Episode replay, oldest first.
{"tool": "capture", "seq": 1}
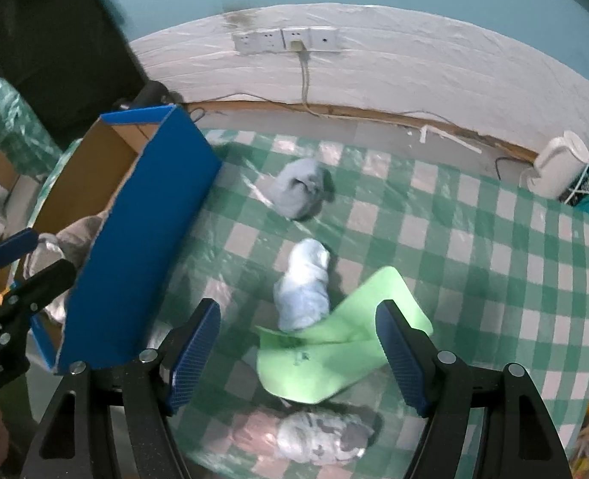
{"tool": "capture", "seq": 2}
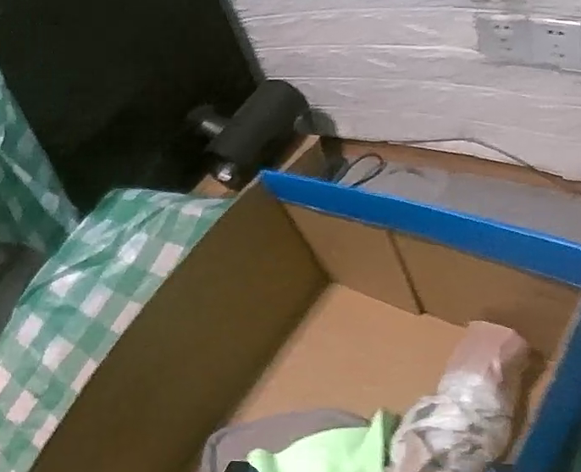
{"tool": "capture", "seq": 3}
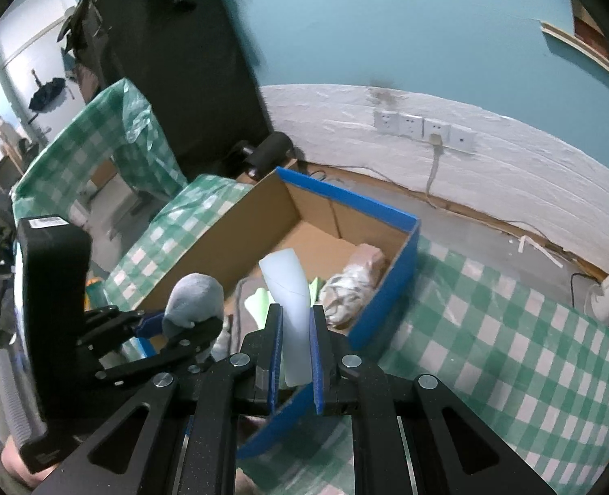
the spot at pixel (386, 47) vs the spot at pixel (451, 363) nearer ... the spot at pixel (451, 363)
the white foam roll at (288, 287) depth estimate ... 13 cm
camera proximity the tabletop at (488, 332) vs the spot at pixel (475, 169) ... the tabletop at (488, 332)
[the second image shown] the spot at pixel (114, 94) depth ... 87 cm
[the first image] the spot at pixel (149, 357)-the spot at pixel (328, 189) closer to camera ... the spot at pixel (149, 357)
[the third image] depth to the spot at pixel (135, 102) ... 40 cm
